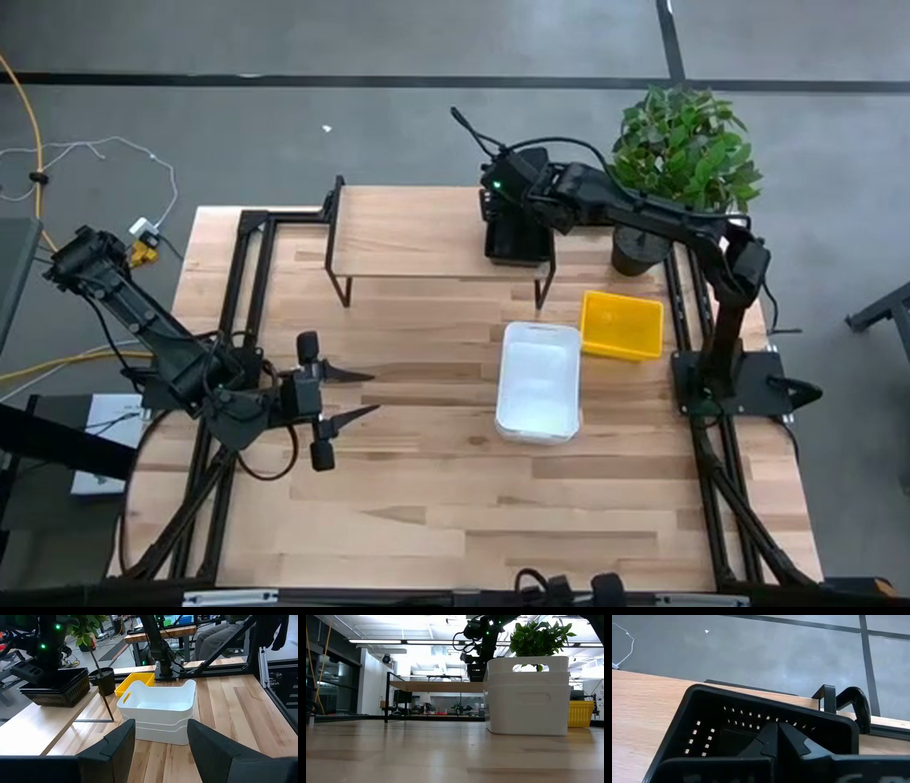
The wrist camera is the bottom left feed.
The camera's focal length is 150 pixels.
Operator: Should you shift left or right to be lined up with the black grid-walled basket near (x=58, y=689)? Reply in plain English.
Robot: To bring the tool in line with the black grid-walled basket near (x=58, y=689), nudge it left.
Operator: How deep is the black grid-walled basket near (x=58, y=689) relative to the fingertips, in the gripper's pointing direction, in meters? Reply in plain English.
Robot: Moving straight along its axis, the tool tip reaches the level of the black grid-walled basket near (x=58, y=689) after 0.240 meters.
